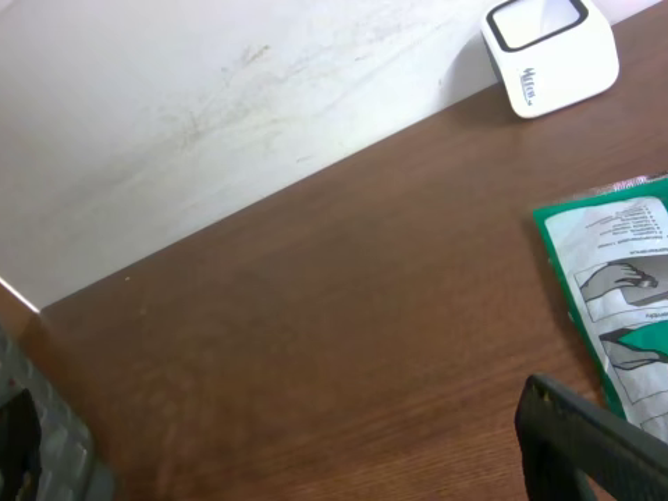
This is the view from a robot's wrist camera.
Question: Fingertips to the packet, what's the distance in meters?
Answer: approx. 0.27 meters

